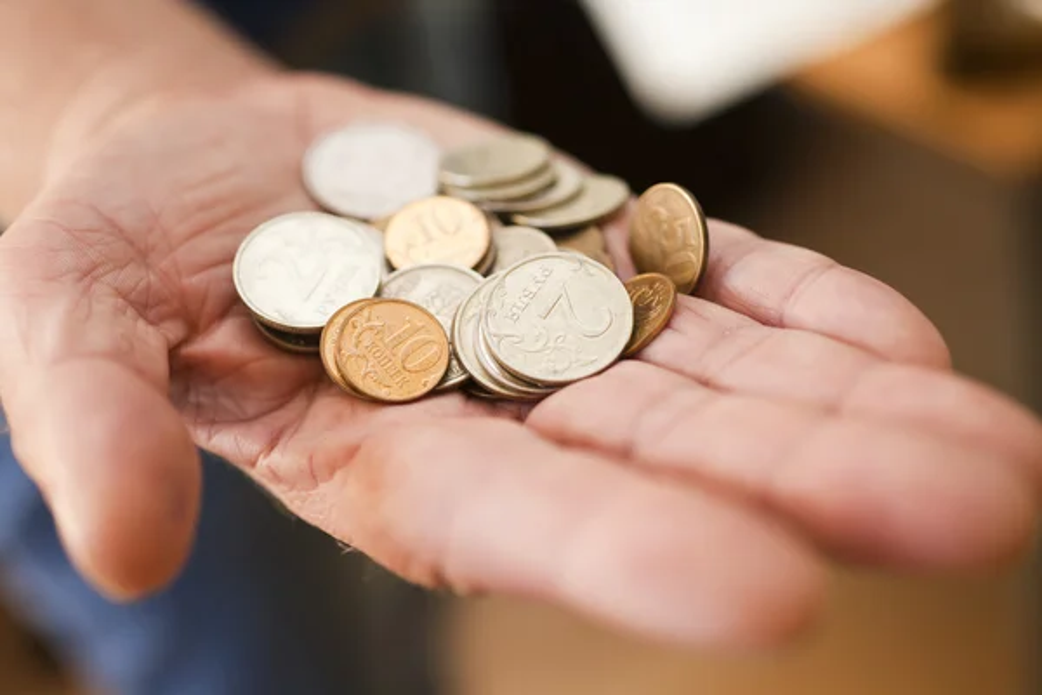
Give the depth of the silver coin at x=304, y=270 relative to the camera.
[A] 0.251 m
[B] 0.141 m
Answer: A
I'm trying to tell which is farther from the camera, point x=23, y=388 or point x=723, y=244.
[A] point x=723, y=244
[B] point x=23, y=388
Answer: A
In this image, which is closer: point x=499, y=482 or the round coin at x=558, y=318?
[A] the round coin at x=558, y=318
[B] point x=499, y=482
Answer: B
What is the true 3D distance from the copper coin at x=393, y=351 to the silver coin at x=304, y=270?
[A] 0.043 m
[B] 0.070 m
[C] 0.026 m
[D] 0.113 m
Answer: C
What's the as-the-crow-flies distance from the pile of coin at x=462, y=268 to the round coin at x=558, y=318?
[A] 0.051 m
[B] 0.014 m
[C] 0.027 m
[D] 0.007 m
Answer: C
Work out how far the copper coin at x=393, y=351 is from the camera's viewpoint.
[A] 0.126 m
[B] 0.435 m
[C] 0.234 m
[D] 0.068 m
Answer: C
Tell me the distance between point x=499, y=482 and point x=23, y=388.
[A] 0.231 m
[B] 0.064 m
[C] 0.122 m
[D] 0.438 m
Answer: B
